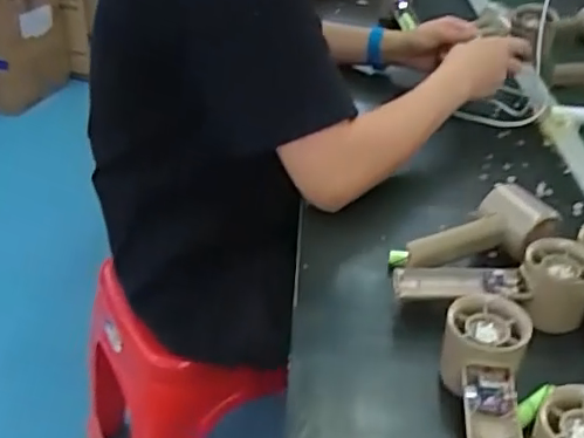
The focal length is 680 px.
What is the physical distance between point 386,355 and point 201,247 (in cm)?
32.8

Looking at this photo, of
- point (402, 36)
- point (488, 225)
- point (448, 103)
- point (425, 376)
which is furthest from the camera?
point (402, 36)

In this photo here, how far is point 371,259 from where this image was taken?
2.021 feet

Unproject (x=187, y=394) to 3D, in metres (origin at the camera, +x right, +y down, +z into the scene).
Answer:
(-0.139, 0.234, 0.916)

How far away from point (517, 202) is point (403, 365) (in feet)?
0.606

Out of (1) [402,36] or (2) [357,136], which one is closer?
(2) [357,136]

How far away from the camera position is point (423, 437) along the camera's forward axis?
45.2cm

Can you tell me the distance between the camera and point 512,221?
0.578 meters

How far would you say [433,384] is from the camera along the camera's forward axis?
0.490m

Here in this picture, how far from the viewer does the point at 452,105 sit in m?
0.733

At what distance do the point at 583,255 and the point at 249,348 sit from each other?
17.08 inches

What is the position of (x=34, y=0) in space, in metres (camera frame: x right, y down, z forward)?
(-0.914, -0.777, 2.468)

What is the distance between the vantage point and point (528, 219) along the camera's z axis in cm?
57.6

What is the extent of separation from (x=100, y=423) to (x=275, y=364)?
0.488 m

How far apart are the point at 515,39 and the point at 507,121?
9.9 cm

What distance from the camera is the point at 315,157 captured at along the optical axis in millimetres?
657

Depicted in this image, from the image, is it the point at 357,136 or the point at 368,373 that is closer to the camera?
the point at 368,373

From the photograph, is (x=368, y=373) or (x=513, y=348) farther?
(x=368, y=373)

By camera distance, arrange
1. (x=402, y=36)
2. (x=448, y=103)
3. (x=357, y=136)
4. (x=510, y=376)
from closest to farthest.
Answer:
(x=510, y=376) < (x=357, y=136) < (x=448, y=103) < (x=402, y=36)

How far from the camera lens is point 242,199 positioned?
731 millimetres

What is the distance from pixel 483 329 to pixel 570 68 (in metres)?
0.605

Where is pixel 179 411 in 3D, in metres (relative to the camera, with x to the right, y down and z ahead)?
(-0.153, 0.263, 0.937)

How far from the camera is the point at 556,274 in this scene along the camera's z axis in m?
0.532
